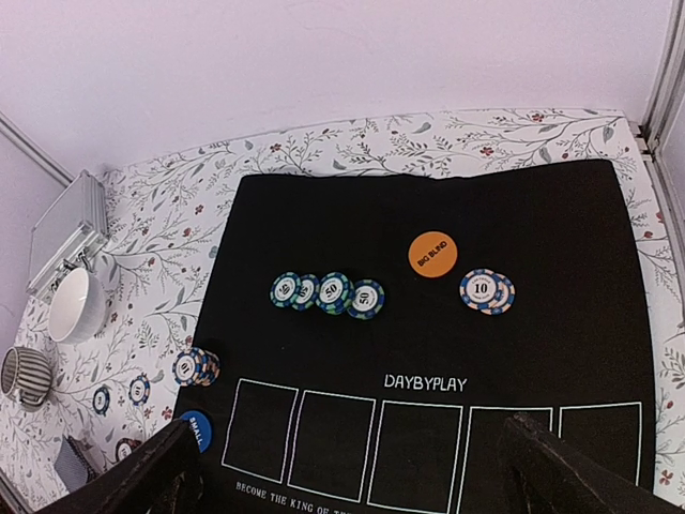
<question>Looking at this photo, what's the depth of the orange button at x=432, y=255, in centimeters? Return JSON.</question>
<answer>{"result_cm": 35}</answer>
<question>Estimate, in the real 3D scene, the distance from point x=467, y=303 to the orange button at x=432, y=255. In centimeters, please. Return JSON.</question>
<answer>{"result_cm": 6}</answer>
<question>Is the camera more than 83 cm away from point x=219, y=433? Return JSON.</question>
<answer>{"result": false}</answer>
<question>From point x=219, y=433, how far is point x=338, y=40, in centimeters? Return JSON.</question>
<answer>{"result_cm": 45}</answer>
<question>dist point x=299, y=364 to point x=611, y=239, in centimeters? Return JSON.</question>
<answer>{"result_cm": 33}</answer>
<question>Point x=338, y=40 and point x=466, y=358: which of them is farther from the lens? Return JSON.</question>
<answer>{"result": "point x=338, y=40"}</answer>
<question>Which is further into the scene, point x=535, y=134 or point x=467, y=303? Return JSON.</question>
<answer>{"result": "point x=535, y=134"}</answer>
<question>So how far away from us is point x=299, y=364 in this picture, in centimeters? Return JSON.</question>
<answer>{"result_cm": 34}</answer>
